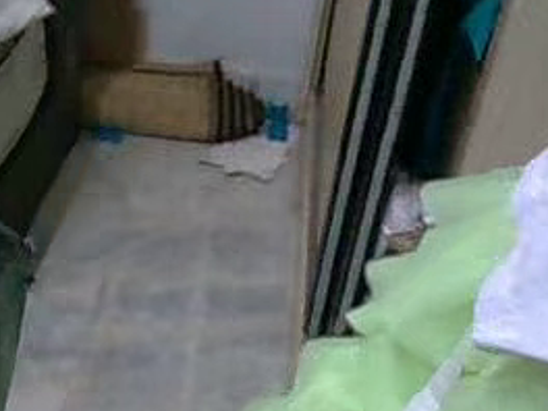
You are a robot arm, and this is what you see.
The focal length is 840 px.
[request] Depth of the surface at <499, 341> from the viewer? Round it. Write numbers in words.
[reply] forty-one centimetres
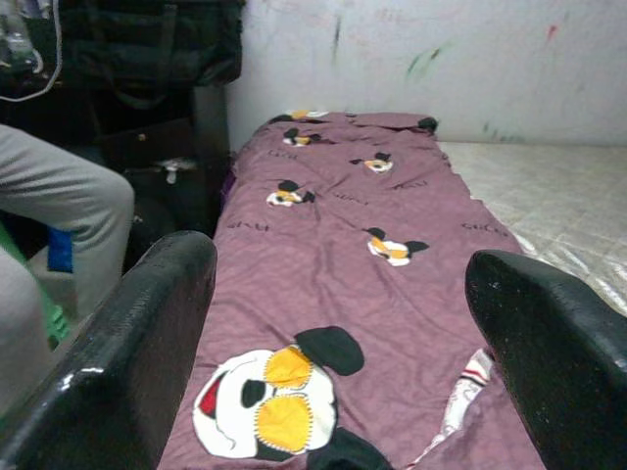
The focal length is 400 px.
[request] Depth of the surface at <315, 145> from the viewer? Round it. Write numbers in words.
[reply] one hundred twenty-seven centimetres
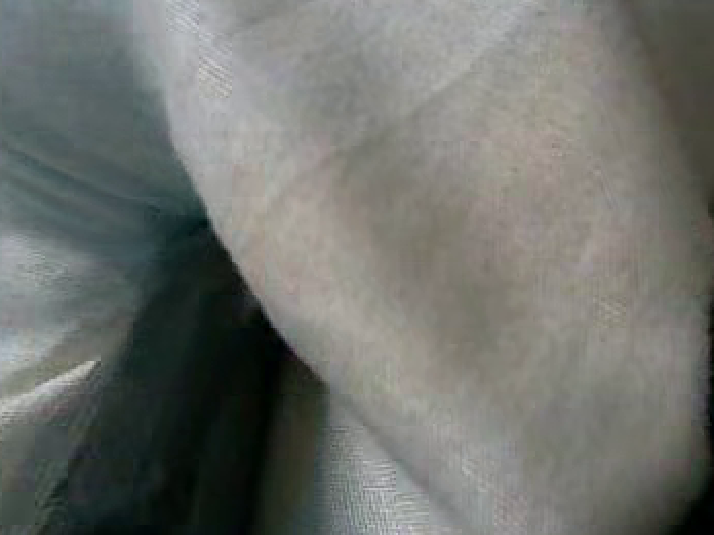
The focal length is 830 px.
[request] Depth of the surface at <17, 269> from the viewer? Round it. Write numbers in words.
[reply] nine centimetres
